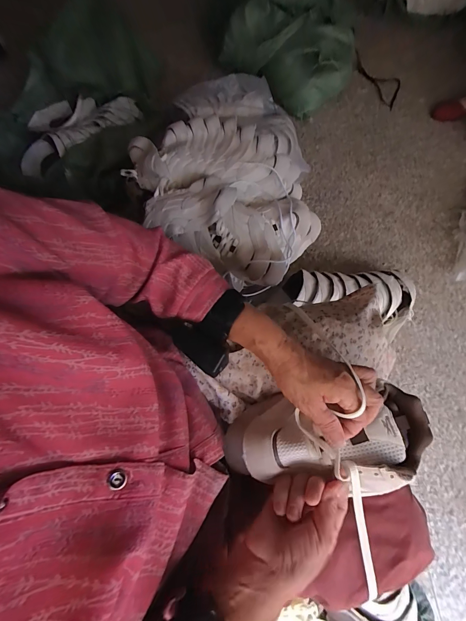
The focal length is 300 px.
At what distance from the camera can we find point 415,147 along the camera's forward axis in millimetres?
1000

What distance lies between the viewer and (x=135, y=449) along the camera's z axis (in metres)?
0.226

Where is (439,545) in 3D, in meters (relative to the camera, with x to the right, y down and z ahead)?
(0.480, 0.544, 0.691)

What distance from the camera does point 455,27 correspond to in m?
1.107

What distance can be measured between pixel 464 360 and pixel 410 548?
673mm

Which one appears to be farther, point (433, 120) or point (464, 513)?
point (433, 120)

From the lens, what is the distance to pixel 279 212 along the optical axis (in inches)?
27.18

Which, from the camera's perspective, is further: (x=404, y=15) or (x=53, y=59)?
(x=404, y=15)

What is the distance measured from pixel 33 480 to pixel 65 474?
23 millimetres

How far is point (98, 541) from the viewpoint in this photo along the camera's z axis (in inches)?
7.65

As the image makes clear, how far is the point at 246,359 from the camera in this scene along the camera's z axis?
382mm

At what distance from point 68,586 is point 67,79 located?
1.268 m

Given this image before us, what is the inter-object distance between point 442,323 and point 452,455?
0.347 m

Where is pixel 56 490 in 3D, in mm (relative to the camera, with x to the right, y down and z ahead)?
(-115, 118, 195)

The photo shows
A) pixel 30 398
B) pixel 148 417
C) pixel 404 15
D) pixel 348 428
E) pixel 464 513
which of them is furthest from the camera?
pixel 404 15

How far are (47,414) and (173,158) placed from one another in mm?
638

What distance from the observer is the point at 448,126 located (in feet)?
3.301

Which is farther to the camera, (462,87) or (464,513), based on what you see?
(462,87)

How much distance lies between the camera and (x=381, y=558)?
0.324 metres

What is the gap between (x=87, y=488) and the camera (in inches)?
8.09

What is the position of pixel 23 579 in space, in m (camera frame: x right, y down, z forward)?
(-0.122, 0.157, 0.174)

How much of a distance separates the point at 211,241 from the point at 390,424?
47.1cm

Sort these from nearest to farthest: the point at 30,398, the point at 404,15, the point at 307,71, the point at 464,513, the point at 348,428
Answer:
1. the point at 30,398
2. the point at 348,428
3. the point at 464,513
4. the point at 307,71
5. the point at 404,15
